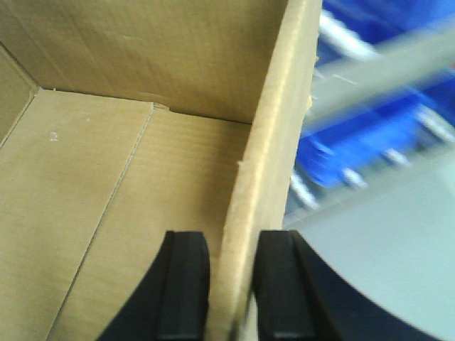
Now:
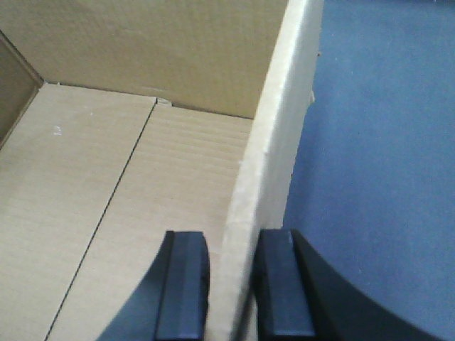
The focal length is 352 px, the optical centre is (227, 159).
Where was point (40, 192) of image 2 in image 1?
[37, 198]
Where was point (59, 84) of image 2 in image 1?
[55, 90]
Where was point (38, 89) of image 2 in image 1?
[34, 95]
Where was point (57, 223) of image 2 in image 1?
[54, 230]
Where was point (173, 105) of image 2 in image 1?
[170, 110]
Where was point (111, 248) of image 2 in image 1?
[109, 255]
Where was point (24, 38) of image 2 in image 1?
[19, 42]
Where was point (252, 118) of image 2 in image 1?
[249, 122]
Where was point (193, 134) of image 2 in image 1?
[190, 139]
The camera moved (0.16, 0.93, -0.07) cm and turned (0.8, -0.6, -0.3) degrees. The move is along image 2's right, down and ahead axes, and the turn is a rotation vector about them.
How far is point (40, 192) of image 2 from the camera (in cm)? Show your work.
In image 1: (37, 198)
Lens distortion: small
With the camera's turn undone = (37, 198) rotated by (-0.8, 0.6, 0.3) degrees = (41, 202)
Parallax in y = 202 - 192 = 10 px
Pixels from centre = 202 - 159 = 43 px
Depth = (focal length * move down - pixels from centre * move ahead) / parallax = (352 * 0.93 - 43 * (-0.07)) / 10 = (327.36 - (-3.01)) / 10 = 330.37 / 10 = 33.0 cm
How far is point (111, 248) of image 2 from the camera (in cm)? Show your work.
In image 1: (109, 255)
Lens distortion: small
With the camera's turn undone = (109, 255) rotated by (-0.8, 0.6, 0.3) degrees = (112, 259)
Parallax in y = 259 - 248 = 11 px
Pixels from centre = 259 - 159 = 100 px
Depth = (focal length * move down - pixels from centre * move ahead) / parallax = (352 * 0.93 - 100 * (-0.07)) / 11 = (327.36 - (-7)) / 11 = 334.36 / 11 = 30.4 cm
